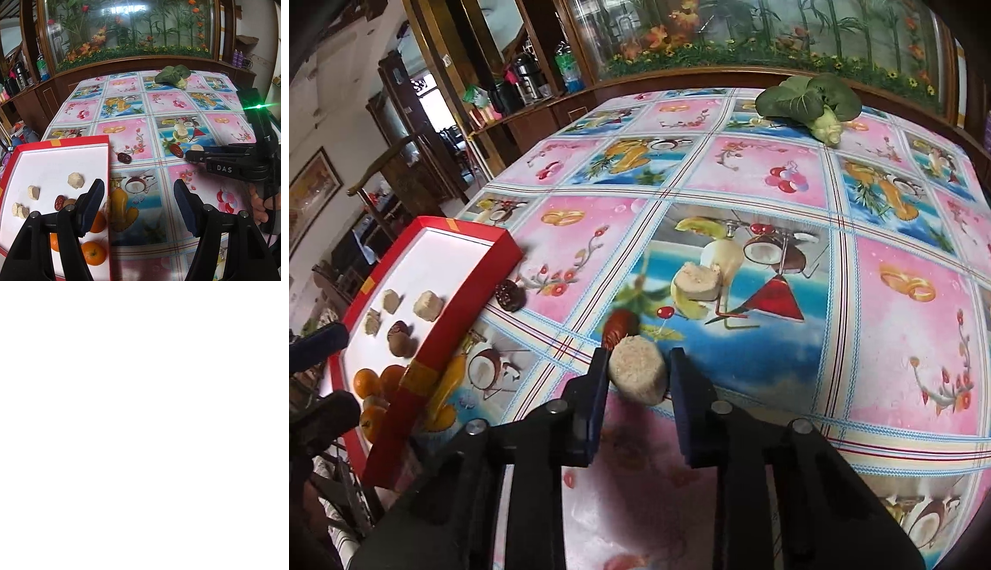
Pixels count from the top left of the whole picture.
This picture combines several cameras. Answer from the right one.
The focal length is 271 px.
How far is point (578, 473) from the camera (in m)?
0.103
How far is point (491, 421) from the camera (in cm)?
12.8
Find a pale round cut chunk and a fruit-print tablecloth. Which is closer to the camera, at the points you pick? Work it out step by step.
Pale round cut chunk: pixel (637, 374), depth ≈ 10.4 cm
Fruit-print tablecloth: pixel (772, 185), depth ≈ 19.6 cm
Comparison: 10.4 < 19.6
Closer: pale round cut chunk
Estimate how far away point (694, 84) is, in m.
0.890
